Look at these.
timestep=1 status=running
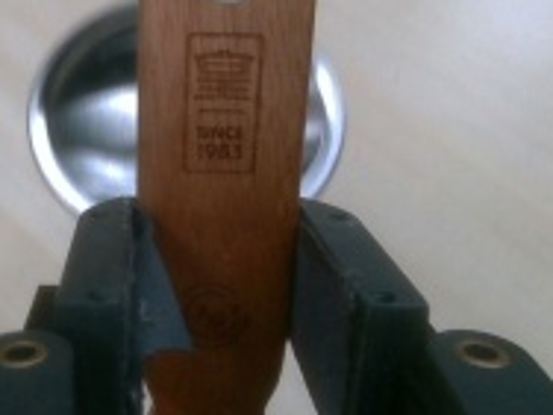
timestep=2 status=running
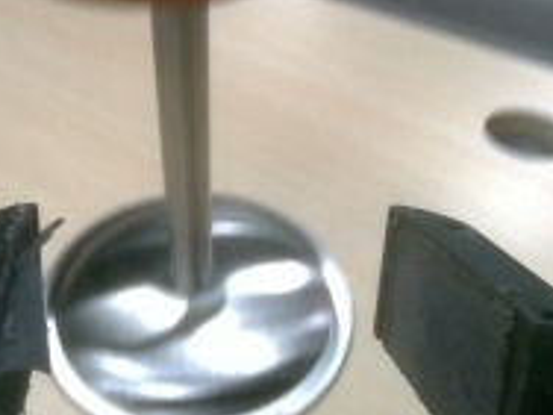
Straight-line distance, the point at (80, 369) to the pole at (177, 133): 11.2 centimetres.
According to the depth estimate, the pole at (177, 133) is 24.4 centimetres from the camera.
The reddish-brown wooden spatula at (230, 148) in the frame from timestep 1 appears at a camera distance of 9.5 centimetres.
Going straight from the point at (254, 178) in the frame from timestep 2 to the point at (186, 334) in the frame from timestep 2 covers 11.7 centimetres.
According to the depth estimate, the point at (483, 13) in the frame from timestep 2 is 232.3 centimetres from the camera.
